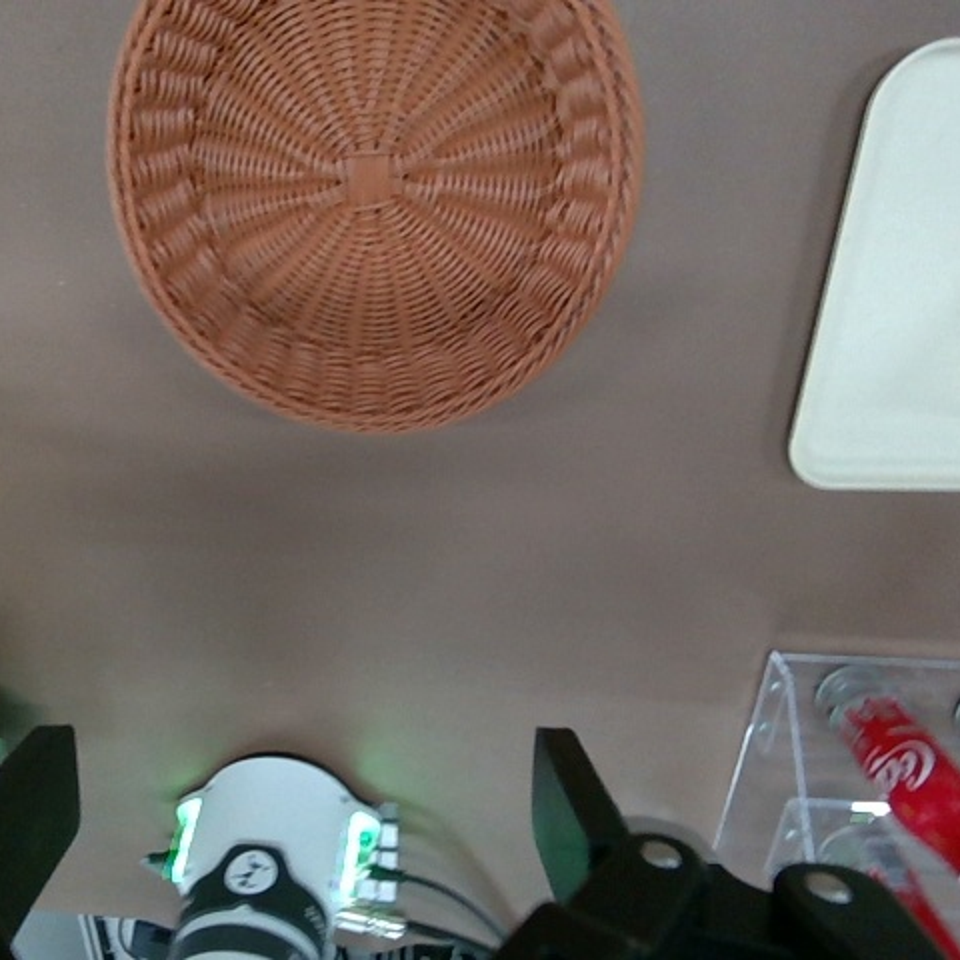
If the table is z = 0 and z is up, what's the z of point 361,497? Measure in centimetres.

0.0

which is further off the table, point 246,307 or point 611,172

point 611,172

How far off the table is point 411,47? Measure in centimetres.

1.5

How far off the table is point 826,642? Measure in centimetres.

0.0

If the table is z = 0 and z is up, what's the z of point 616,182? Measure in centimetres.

5.8

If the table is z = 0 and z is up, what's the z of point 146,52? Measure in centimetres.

5.2

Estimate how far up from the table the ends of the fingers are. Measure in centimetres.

38.7

